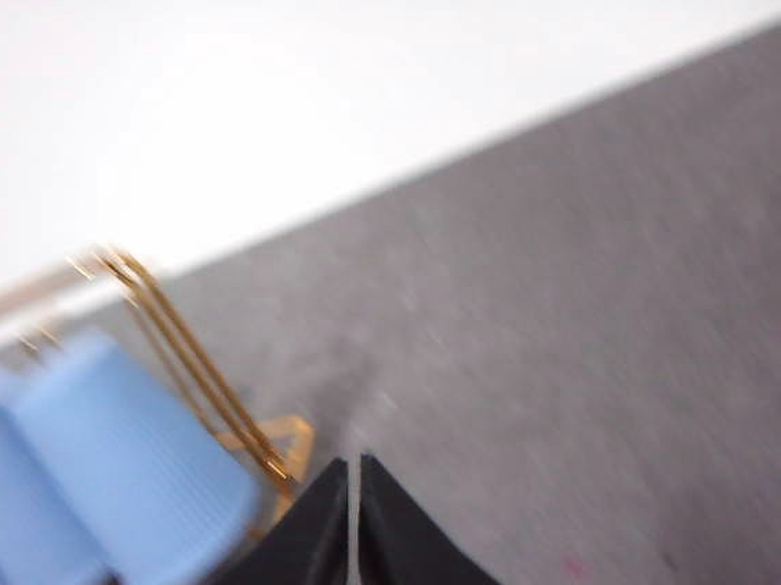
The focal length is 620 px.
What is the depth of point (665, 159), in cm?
48.7
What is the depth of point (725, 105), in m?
0.510
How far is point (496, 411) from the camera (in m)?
0.353
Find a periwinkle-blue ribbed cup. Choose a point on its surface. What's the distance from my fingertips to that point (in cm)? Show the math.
Where the fingertips would meet: at (355, 478), depth ≈ 12.3 cm
Periwinkle-blue ribbed cup: at (153, 486), depth ≈ 29.1 cm
Ahead = object depth - fingertip depth = 29.1 - 12.3 = 16.8 cm
Right of the fingertips ≈ -9.3 cm
Down from the fingertips ≈ 4.4 cm
Total distance = sqrt(ahead^2 + right^2 + down^2) = sqrt(16.8^2 + (-9.3)^2 + 4.4^2) = 19.7 cm
